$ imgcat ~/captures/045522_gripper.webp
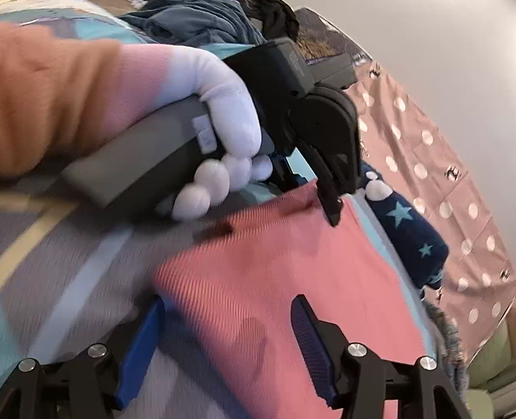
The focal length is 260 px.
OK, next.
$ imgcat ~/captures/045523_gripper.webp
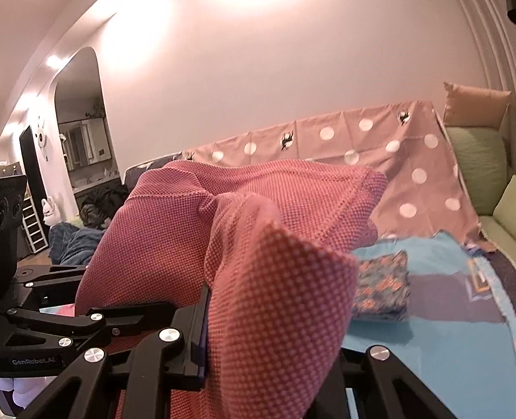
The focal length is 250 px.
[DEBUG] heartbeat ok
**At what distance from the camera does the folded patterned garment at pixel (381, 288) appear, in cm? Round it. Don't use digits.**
Thirty-eight centimetres

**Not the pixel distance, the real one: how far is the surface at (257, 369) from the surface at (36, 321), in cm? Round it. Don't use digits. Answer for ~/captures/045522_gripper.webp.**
Nine centimetres

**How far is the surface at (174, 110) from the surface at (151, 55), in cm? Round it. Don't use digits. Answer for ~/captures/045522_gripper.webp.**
Three centimetres

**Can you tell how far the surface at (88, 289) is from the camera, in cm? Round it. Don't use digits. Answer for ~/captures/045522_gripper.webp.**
Eight centimetres

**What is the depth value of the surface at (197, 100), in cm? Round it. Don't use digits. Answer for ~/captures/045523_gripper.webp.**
One hundred forty-six centimetres

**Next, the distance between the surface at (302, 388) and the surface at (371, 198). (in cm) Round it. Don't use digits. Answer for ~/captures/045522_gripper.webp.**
Forty-eight centimetres

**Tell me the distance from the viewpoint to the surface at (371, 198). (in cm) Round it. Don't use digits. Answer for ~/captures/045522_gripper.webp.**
Fifty-two centimetres

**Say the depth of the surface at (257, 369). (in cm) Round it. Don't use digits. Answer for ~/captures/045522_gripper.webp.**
Ten centimetres

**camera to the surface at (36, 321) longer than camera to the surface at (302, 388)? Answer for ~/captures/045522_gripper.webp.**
No

